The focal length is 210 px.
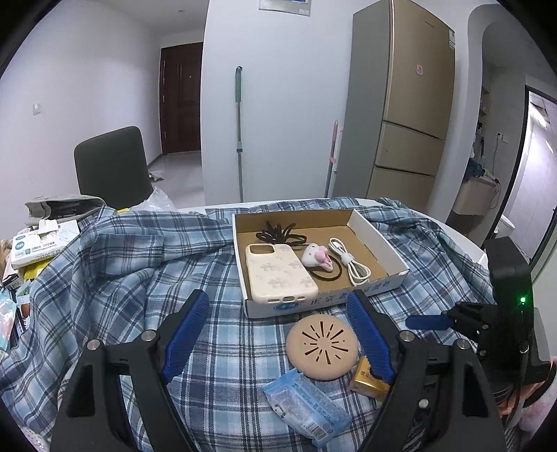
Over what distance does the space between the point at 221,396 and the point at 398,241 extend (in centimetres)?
42.5

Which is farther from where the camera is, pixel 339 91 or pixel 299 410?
pixel 339 91

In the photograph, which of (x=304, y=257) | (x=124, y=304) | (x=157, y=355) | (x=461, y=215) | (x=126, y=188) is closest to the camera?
(x=157, y=355)

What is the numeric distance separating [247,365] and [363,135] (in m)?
1.254

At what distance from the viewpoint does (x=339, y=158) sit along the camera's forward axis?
1427mm

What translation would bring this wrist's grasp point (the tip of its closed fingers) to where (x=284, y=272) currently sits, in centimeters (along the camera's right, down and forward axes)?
(0.8, 1.0, 12.6)

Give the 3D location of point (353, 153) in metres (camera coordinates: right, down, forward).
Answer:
(0.472, -0.513, 1.217)

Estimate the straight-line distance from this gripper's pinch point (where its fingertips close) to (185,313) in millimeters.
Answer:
60

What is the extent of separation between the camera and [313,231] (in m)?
0.404

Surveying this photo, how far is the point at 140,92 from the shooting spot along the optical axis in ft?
6.968

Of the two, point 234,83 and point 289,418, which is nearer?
point 289,418

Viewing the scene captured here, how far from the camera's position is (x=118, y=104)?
1673 mm

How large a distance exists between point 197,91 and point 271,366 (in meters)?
4.070

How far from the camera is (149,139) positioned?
9.191 ft

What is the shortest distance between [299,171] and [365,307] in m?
1.447

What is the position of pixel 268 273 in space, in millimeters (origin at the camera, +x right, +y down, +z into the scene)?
(-12, 46, 252)

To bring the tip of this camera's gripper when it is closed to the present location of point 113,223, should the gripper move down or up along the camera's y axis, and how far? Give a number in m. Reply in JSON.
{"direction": "up", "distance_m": 0.051}

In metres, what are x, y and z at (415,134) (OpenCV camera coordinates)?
(0.750, -0.549, 0.896)

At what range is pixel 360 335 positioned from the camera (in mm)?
95

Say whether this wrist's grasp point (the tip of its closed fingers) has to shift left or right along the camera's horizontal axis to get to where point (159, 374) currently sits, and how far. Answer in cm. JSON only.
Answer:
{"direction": "left", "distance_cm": 4.3}

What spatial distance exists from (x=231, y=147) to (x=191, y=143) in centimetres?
282.2

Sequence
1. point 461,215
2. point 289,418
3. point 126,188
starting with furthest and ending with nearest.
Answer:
point 461,215
point 126,188
point 289,418

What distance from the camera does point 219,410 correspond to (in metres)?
0.147

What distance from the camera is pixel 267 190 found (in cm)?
149.6

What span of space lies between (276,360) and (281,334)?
1.36 inches

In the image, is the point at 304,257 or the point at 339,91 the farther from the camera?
the point at 339,91

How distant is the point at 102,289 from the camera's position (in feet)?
0.714
